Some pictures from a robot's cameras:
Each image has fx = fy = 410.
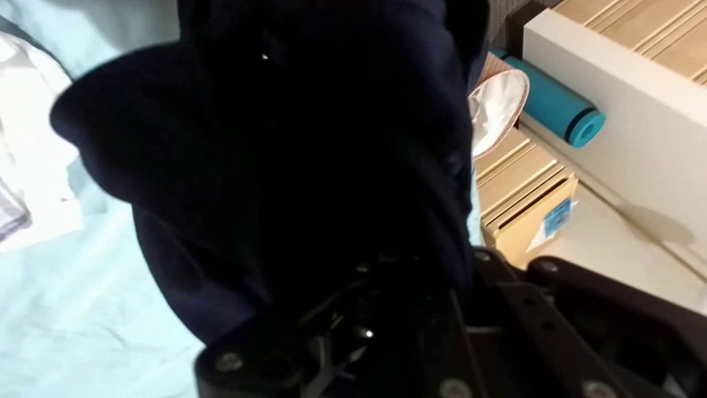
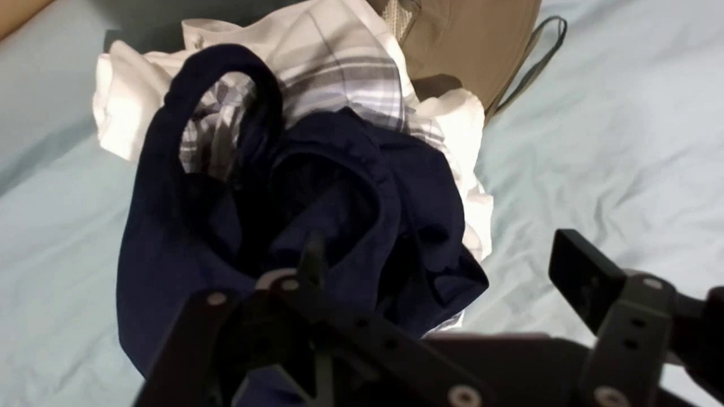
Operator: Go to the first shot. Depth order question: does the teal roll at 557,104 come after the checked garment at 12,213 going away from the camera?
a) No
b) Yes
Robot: b
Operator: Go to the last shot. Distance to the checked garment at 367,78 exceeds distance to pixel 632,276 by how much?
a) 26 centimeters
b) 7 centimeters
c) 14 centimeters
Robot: c
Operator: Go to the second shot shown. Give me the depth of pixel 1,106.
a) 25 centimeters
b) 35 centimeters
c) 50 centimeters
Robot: b
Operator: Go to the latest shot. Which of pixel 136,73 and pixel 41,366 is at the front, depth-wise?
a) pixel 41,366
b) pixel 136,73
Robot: b
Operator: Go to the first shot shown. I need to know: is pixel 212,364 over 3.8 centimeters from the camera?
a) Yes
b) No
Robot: a
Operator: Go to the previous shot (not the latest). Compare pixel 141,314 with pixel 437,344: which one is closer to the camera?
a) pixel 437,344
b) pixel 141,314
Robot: a
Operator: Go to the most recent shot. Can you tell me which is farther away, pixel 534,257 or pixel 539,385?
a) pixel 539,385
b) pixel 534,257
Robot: b
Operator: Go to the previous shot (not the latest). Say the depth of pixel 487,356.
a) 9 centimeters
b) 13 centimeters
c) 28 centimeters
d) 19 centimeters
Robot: a
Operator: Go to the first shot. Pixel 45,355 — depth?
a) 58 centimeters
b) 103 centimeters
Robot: a
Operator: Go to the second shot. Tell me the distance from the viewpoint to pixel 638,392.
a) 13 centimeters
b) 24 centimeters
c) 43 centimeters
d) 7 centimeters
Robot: d
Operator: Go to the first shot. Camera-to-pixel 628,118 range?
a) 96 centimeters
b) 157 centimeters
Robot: b
